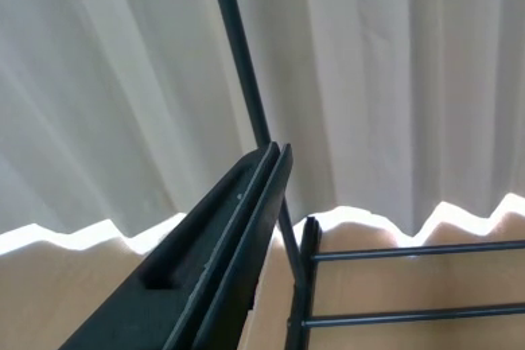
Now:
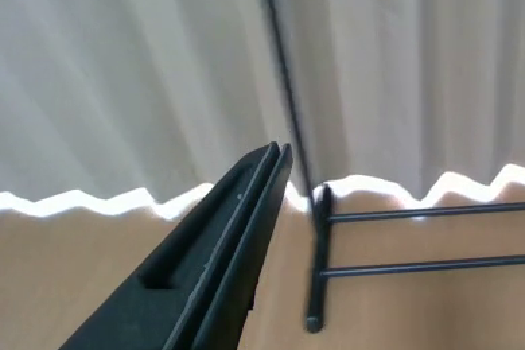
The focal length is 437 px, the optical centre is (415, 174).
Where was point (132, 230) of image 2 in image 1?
[103, 266]
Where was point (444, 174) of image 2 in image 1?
[439, 205]
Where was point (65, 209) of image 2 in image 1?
[25, 244]
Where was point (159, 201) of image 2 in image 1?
[129, 233]
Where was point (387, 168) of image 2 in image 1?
[375, 199]
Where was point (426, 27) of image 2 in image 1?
[418, 56]
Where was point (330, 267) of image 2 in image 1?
[312, 315]
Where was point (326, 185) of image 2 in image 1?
[311, 217]
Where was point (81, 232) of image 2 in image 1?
[42, 268]
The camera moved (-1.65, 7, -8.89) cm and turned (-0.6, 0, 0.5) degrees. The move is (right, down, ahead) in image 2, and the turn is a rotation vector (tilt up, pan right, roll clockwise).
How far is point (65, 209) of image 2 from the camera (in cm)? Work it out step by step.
In image 1: (25, 244)
Lens distortion: small
Without the rotation = (25, 244) rotated by (0.6, 0, -0.5) degrees = (26, 243)
Shift in x = 26 - 65 = -39 px
Pixels from centre = 26 - 415 = -389 px
Depth = (focal length · move right - pixels from centre · move ahead) / shift = (437 · (-1.65) - (-389) · (-8.89)) / (-39) = (-721.05 - 3458.21) / (-39) = -4179.26 / (-39) = 107.2 cm
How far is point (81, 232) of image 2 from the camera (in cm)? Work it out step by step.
In image 1: (42, 268)
Lens distortion: too large to triangulate
Depth by eye ≈ 107.4 cm
